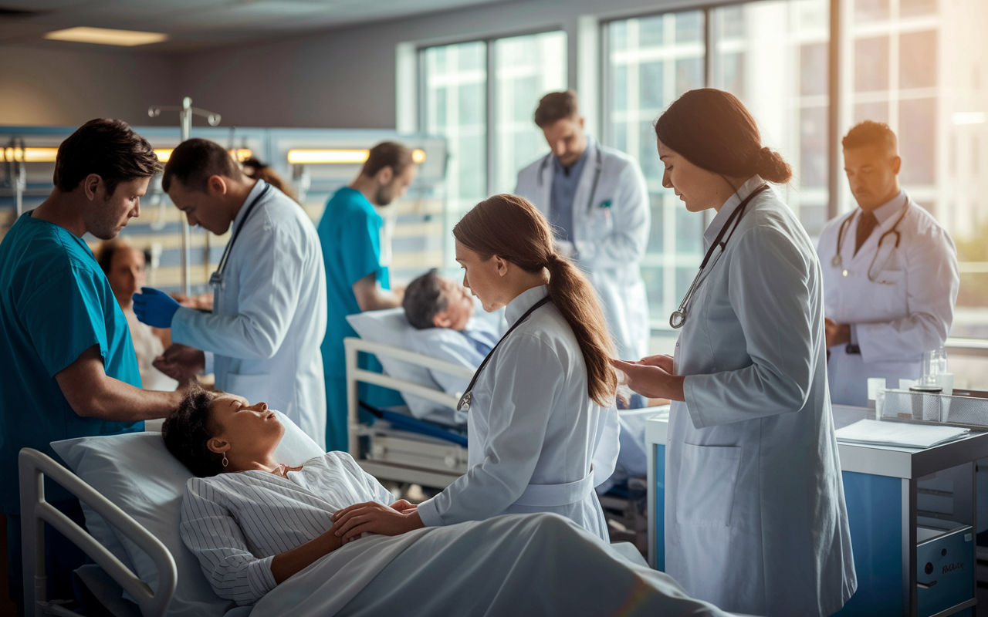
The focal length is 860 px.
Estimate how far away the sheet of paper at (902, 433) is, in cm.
213.1
